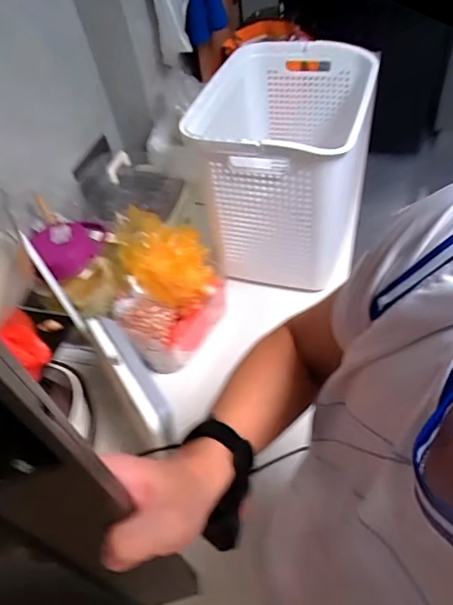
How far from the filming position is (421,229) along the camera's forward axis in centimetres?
31.8

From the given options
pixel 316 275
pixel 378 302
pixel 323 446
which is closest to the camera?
pixel 378 302

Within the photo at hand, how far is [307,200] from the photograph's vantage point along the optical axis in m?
0.750

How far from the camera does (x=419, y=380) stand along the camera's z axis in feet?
0.892

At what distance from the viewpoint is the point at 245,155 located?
0.711 meters

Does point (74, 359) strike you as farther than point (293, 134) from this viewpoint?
No

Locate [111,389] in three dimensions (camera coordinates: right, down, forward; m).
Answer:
(-0.225, 0.170, 0.870)

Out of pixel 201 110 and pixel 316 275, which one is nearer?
pixel 201 110

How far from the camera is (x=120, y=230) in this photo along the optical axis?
81.7cm

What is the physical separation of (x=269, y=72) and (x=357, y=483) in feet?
2.948

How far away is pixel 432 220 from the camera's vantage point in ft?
1.026

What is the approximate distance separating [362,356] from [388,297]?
48 millimetres

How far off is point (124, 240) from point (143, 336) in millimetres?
182

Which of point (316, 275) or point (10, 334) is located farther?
point (316, 275)

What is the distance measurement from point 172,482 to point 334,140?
91.0 cm

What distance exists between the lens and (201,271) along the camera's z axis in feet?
2.898

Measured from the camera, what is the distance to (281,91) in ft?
3.218

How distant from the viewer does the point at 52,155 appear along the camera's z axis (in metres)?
1.087

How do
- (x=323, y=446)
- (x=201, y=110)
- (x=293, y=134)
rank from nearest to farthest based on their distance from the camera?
(x=323, y=446) < (x=201, y=110) < (x=293, y=134)

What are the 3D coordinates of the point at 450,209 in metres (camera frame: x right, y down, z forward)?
(0.152, -0.063, 0.302)

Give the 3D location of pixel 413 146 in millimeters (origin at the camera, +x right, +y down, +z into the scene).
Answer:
(1058, -884, 2519)

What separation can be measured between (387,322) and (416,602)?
0.163m

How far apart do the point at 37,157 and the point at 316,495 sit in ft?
3.293
